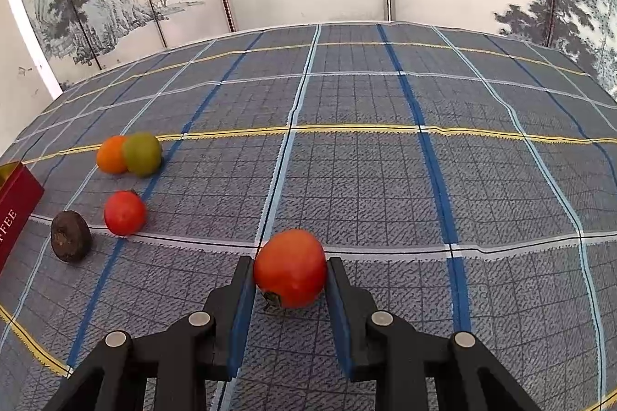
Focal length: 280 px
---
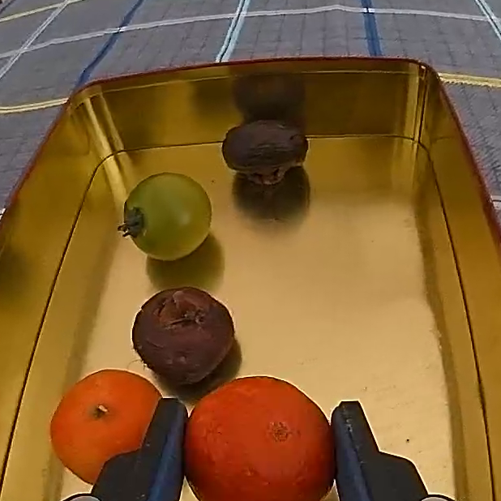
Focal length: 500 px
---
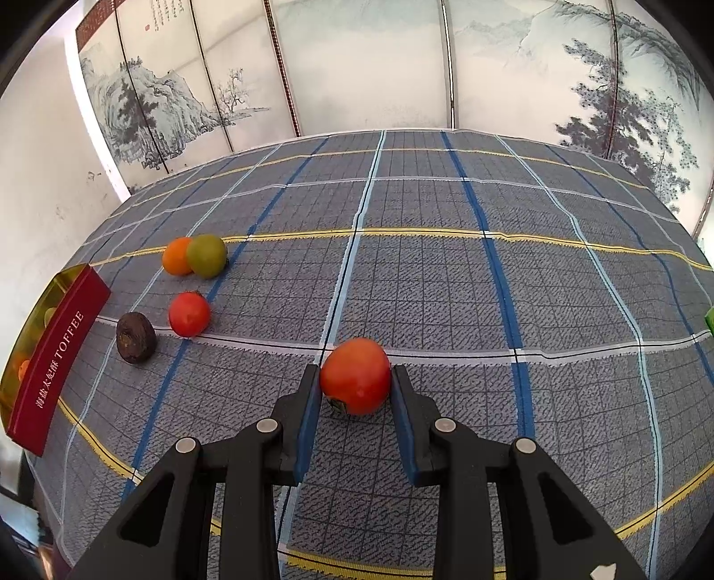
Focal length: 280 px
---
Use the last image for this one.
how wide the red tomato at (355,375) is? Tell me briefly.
Something like 2.7 cm.
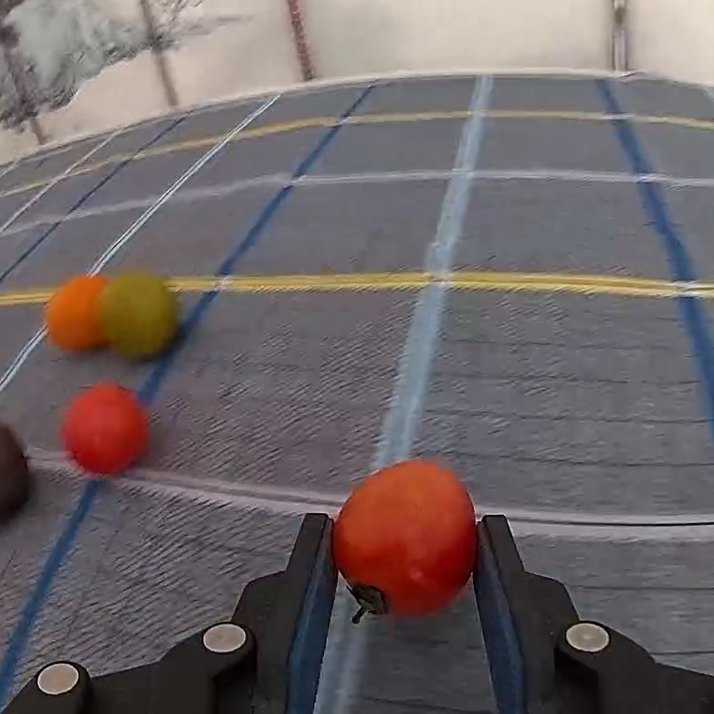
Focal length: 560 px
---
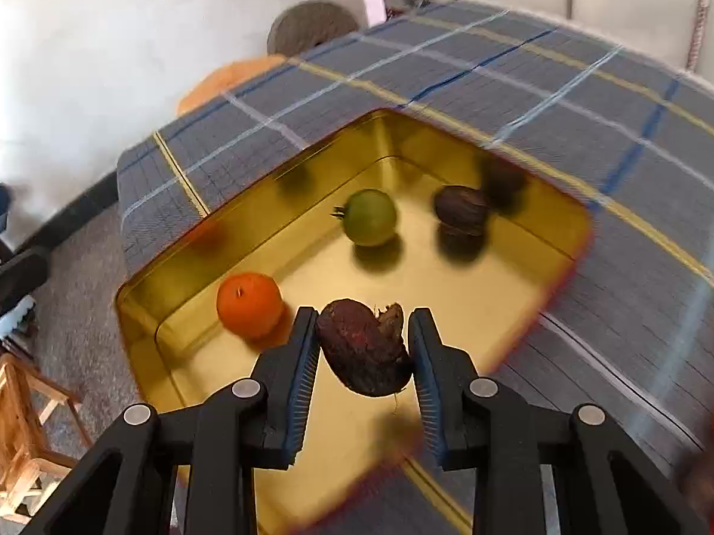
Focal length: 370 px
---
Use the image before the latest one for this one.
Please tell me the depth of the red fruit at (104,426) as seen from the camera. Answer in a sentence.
That's 16.6 cm.
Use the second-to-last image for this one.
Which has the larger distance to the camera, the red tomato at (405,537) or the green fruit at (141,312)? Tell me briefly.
Looks like the green fruit.
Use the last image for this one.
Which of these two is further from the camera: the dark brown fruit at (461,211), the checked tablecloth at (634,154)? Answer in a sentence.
The more distant is the checked tablecloth.
